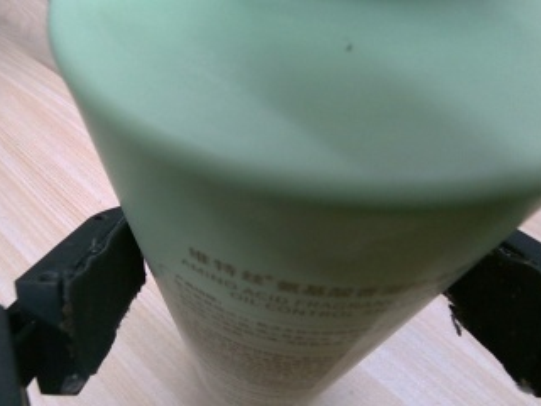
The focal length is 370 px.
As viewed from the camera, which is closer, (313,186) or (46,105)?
(313,186)

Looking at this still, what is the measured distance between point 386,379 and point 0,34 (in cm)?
44.4

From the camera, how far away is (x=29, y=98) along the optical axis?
0.298 m

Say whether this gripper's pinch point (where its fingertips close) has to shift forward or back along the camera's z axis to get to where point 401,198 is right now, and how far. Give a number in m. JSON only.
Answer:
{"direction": "back", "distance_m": 0.076}

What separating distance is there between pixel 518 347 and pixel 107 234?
0.086 metres

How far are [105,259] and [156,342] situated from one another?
138 millimetres

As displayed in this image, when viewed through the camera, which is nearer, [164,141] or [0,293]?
[164,141]

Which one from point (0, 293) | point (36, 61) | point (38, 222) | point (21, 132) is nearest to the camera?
point (0, 293)

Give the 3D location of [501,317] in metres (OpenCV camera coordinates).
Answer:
(0.047, 0.023, 0.076)

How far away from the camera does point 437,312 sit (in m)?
0.218

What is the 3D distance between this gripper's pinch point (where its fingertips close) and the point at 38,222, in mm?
194

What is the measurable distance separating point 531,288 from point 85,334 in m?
0.084

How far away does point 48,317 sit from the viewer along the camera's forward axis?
6.3cm

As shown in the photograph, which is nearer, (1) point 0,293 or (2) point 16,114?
(1) point 0,293

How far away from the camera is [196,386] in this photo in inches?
7.19

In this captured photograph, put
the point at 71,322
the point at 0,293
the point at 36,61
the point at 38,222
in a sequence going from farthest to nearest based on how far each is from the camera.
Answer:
the point at 36,61 → the point at 38,222 → the point at 0,293 → the point at 71,322

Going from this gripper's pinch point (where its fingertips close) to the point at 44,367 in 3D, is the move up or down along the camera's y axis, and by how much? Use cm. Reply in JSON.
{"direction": "down", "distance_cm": 2.4}

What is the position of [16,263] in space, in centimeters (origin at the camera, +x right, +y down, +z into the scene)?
(-15.2, 3.6, 21.2)

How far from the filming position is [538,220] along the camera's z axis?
0.263m

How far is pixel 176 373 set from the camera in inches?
7.30

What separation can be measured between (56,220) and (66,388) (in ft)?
0.630

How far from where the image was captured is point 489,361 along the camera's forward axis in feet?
0.668

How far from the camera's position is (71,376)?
0.222ft

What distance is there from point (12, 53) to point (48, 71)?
0.050 m

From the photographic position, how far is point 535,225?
260mm

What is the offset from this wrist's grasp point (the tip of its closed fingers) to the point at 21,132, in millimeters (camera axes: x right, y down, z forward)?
(-197, -60, 162)

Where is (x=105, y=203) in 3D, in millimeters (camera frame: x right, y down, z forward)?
(-110, 1, 242)
